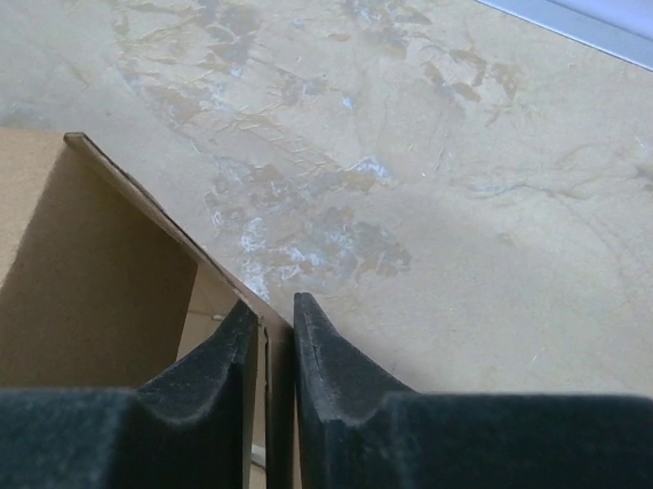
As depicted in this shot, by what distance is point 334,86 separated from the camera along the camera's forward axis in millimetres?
319

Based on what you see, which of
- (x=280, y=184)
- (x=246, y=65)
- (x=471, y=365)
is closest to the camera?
(x=471, y=365)

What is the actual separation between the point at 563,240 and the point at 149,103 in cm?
26.4

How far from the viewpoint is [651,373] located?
0.27 m

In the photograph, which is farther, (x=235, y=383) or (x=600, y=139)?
(x=600, y=139)

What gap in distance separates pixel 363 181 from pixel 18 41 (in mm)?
260

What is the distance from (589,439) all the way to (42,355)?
112 mm

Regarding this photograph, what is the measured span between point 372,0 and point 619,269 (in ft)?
0.74

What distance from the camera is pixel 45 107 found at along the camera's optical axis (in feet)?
1.03

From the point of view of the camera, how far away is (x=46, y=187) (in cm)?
10.2

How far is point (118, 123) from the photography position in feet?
1.02

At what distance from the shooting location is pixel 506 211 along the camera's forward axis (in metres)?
0.30

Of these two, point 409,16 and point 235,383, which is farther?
point 409,16

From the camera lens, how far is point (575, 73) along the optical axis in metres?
0.32

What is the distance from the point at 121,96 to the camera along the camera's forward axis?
0.32m

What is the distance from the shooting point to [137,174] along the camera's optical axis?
30.0cm

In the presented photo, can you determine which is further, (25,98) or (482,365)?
(25,98)

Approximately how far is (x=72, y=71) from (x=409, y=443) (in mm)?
363

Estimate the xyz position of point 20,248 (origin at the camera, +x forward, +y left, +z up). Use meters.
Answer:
(0.097, 0.064, -0.001)

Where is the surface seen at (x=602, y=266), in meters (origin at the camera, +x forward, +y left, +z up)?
(0.287, -0.150, -0.012)

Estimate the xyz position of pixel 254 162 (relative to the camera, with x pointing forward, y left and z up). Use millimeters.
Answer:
(303, 45, 50)

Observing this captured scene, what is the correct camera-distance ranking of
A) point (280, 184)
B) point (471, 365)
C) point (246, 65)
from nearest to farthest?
1. point (471, 365)
2. point (280, 184)
3. point (246, 65)

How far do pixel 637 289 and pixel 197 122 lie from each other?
0.27 metres
